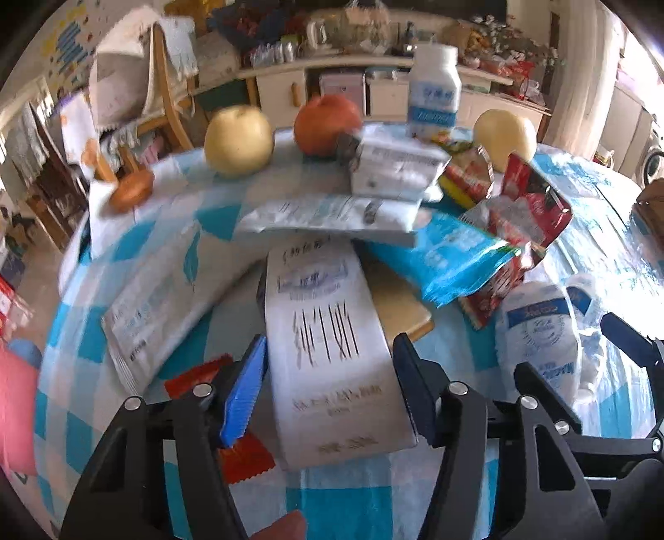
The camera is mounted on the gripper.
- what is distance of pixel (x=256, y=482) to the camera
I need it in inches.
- Estimated at 4.0 in.
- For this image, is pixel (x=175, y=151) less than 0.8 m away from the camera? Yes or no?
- no
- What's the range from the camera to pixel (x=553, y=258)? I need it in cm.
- Estimated at 16.7 cm.
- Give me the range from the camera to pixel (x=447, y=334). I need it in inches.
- Maybe 5.7 in.
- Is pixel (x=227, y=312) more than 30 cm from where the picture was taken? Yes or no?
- no
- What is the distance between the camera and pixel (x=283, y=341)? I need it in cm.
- It's about 11.5 cm away.
